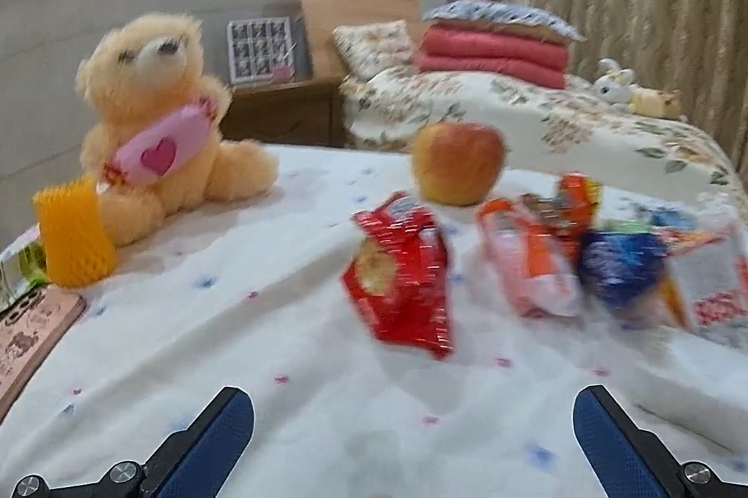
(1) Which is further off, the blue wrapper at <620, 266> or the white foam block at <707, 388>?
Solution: the blue wrapper
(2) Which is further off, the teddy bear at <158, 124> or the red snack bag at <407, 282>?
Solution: the teddy bear
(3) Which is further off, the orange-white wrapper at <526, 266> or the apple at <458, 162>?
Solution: the apple
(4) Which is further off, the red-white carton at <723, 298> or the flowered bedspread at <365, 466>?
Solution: the red-white carton
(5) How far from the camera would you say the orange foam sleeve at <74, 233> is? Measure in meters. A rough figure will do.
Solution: about 0.21 m
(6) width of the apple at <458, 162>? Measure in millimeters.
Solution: about 88 mm
